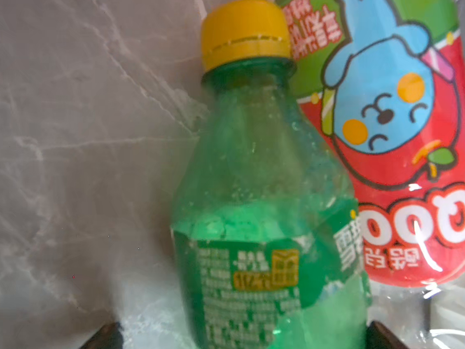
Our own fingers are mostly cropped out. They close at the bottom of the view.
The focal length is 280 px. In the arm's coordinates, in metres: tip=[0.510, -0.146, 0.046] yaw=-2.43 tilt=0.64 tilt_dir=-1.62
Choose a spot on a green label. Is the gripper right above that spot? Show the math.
Green label: pixel (246, 282)
Going straight down, the gripper lands at: (241, 341)
Offset right in the picture ~ -0.008 m
Offset up in the picture ~ 0.026 m
Picture right, in the arm's axes = (cos(yaw), sin(yaw)) = (cos(-2.43), sin(-2.43)) = (-0.757, -0.653)
Picture up, in the arm's axes = (-sin(yaw), cos(yaw)) = (0.653, -0.757)
Move = offset right * picture right + offset up * picture up = -0.008 * (-0.757, -0.653) + 0.026 * (0.653, -0.757) = (0.023, -0.014) m
New position = tip + move = (0.510, -0.146) + (0.023, -0.014) = (0.533, -0.160) m
Length of the move = sqrt(0.023**2 + (-0.014)**2) = 0.027 m
Lined up (within 0.02 m)? 0.027 >= 0.02, so no
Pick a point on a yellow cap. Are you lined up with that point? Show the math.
Yellow cap: pixel (243, 31)
Going straight down, the gripper lands at: (241, 341)
Offset right in the picture ~ -0.004 m
Offset up in the picture ~ 0.092 m
Picture right, in the arm's axes = (cos(yaw), sin(yaw)) = (cos(-2.43), sin(-2.43)) = (-0.757, -0.653)
Picture up, in the arm's axes = (-sin(yaw), cos(yaw)) = (0.653, -0.757)
Move = offset right * picture right + offset up * picture up = -0.004 * (-0.757, -0.653) + 0.092 * (0.653, -0.757) = (0.063, -0.067) m
New position = tip + move = (0.510, -0.146) + (0.063, -0.067) = (0.573, -0.213) m
Length of the move = sqrt(0.063**2 + (-0.067)**2) = 0.092 m
Lined up (within 0.02 m)? 0.092 >= 0.02, so no
